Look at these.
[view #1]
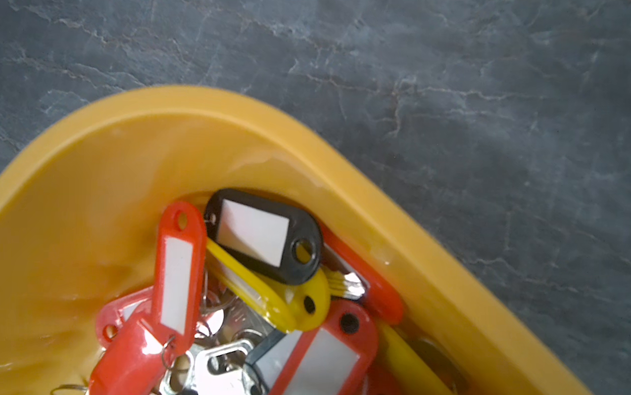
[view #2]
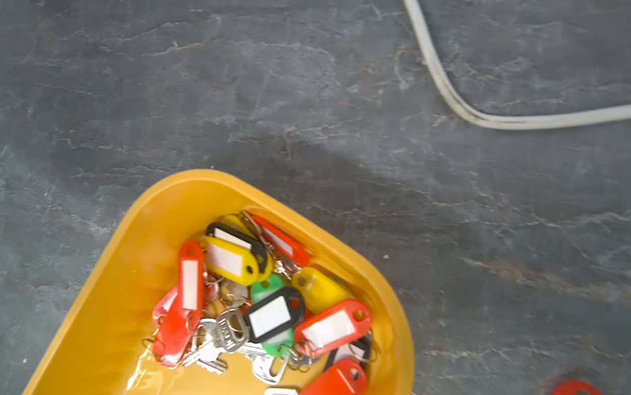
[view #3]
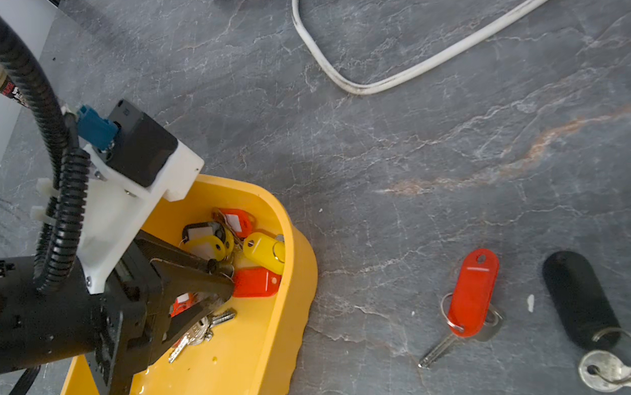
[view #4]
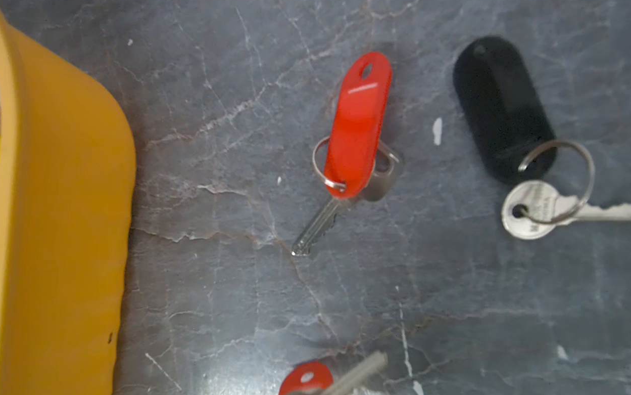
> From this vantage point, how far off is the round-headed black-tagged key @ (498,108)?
Roughly 122 millimetres.
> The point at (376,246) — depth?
About 132 millimetres.
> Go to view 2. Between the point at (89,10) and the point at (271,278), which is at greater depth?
The farther one is the point at (89,10).
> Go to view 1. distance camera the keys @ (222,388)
The camera is 102 millimetres from the keys @ (222,388).
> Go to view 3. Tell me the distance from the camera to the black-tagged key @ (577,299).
Maybe 180 millimetres.
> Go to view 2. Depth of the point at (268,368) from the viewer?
Somewhere near 202 millimetres.
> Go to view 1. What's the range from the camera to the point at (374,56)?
The camera is 145 millimetres from the point at (374,56).
